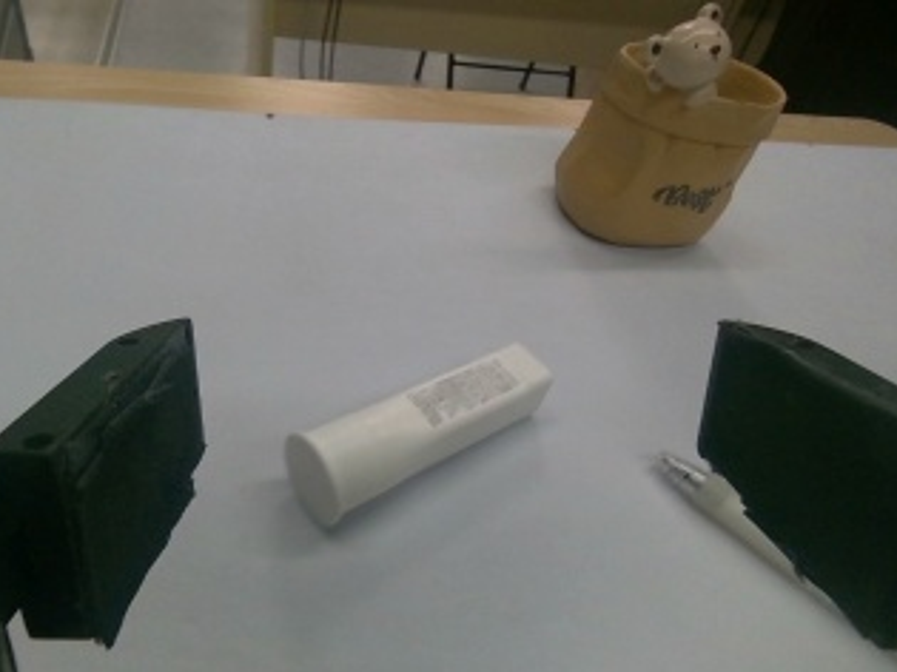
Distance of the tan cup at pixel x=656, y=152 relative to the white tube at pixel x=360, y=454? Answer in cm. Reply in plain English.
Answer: The straight-line distance between the white tube at pixel x=360, y=454 and the tan cup at pixel x=656, y=152 is 20.2 centimeters.
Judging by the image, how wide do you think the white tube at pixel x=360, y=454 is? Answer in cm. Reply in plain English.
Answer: The physical width of the white tube at pixel x=360, y=454 comes out to 2.3 centimeters.
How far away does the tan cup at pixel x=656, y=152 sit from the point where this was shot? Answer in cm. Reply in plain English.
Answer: Seen from the camera, the tan cup at pixel x=656, y=152 lies at a depth of 27.3 centimeters.
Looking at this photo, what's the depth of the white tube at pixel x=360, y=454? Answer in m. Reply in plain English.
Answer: Relative to the camera, the white tube at pixel x=360, y=454 sits at a depth of 0.165 meters.
